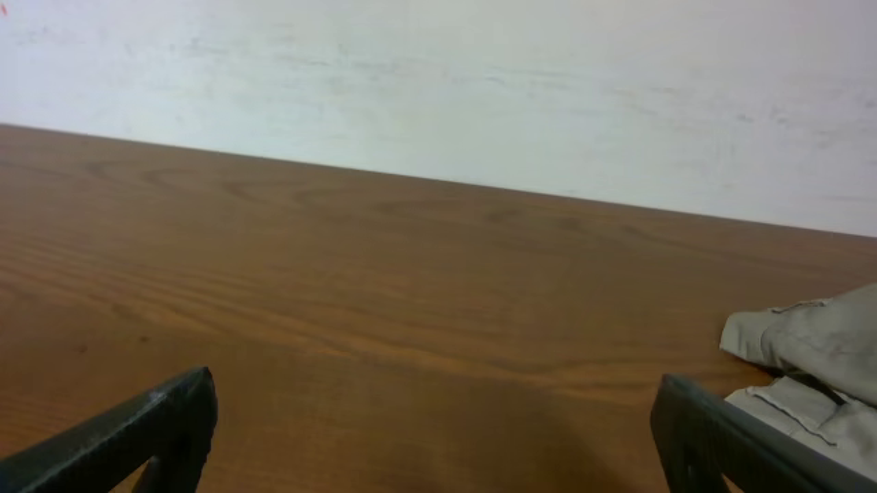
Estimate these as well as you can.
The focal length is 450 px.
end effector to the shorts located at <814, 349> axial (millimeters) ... 187
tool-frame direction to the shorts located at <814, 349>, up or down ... down
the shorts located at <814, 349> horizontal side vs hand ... right
